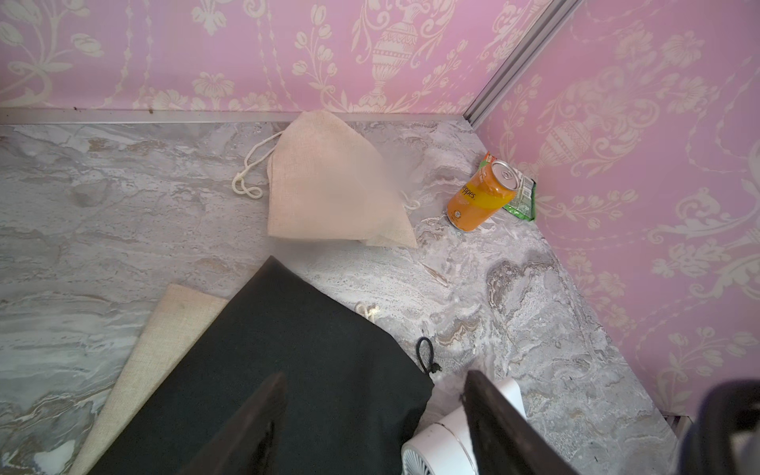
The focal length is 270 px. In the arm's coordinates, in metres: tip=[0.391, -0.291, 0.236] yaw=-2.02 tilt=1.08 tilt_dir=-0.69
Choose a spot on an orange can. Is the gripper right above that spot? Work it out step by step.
Orange can: at (481, 195)
Where the gripper would land: (285, 402)
Gap right in the image ≈ 0.233 m
Gap up in the image ≈ 0.256 m
Image right, in the arm's axes = (cos(yaw), sin(yaw)) = (cos(-2.02), sin(-2.02)) = (-0.434, -0.901)
Image up, in the arm's axes = (-sin(yaw), cos(yaw)) = (0.901, -0.434)
Move = gap right * image right + gap up * image up = 0.233 * (-0.434, -0.901) + 0.256 * (0.901, -0.434) = (0.130, -0.321) m
Goal = tip + move = (0.391, -0.291) + (0.130, -0.321) = (0.521, -0.612) m
Length of the move = sqrt(0.130^2 + (-0.321)^2) = 0.346 m
Lined up (within 0.02 m)? 0.346 >= 0.02, so no
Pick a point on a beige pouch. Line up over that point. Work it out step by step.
Beige pouch: at (164, 337)
Where the gripper would land: (285, 402)
Gap right in the image ≈ -0.118 m
Gap up in the image ≈ 0.049 m
Image right, in the arm's axes = (cos(yaw), sin(yaw)) = (cos(-2.02), sin(-2.02)) = (-0.434, -0.901)
Image up, in the arm's axes = (-sin(yaw), cos(yaw)) = (0.901, -0.434)
Move = gap right * image right + gap up * image up = -0.118 * (-0.434, -0.901) + 0.049 * (0.901, -0.434) = (0.095, 0.085) m
Goal = tip + move = (0.391, -0.291) + (0.095, 0.085) = (0.486, -0.206) m
Length of the move = sqrt(0.095^2 + 0.085^2) = 0.127 m
Lined up before the move (within 0.02 m)? 0.127 >= 0.02, so no
